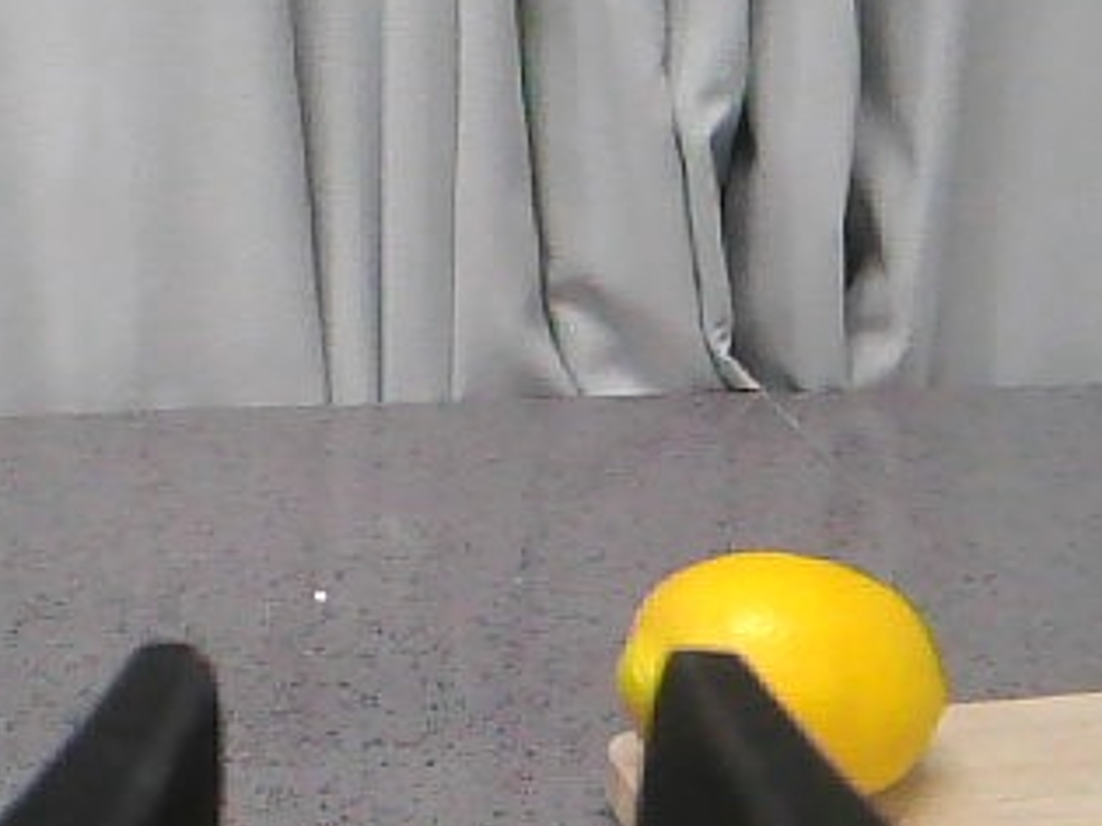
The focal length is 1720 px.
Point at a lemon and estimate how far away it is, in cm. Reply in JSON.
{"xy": [837, 642], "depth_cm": 41.8}
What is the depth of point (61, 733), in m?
0.51
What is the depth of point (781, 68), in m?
0.77
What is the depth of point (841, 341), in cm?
82.2
